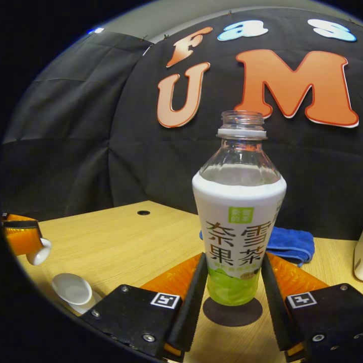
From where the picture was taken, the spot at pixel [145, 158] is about 72 centimetres away.
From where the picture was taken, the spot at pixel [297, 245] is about 27 centimetres away.
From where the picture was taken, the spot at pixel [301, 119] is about 28 centimetres away.
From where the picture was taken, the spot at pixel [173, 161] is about 61 centimetres away.
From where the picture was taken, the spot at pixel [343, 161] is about 23 centimetres away.
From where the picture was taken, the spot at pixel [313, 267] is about 21 centimetres away.
